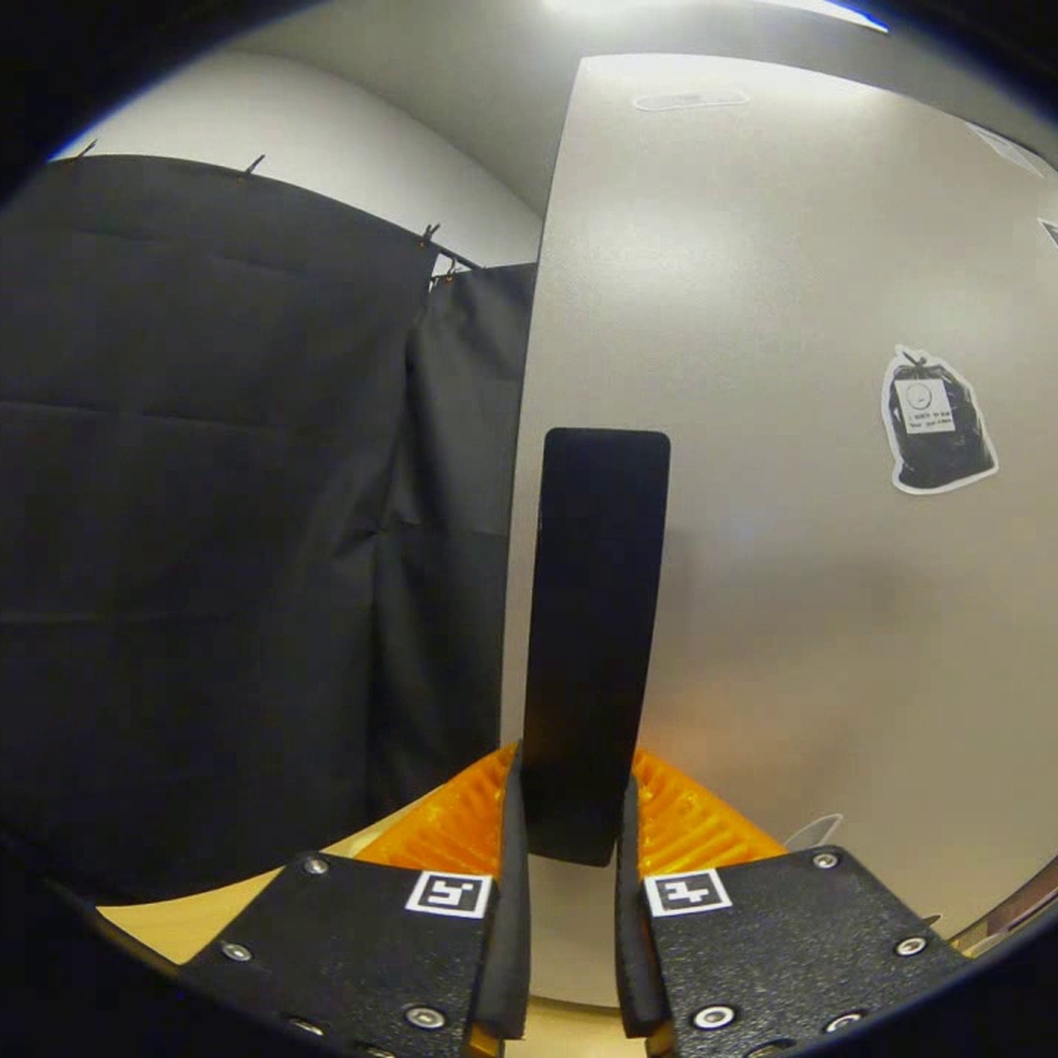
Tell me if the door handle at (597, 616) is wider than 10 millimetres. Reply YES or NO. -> YES
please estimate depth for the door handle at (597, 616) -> 116 millimetres
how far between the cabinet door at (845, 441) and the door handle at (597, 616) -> 104 millimetres
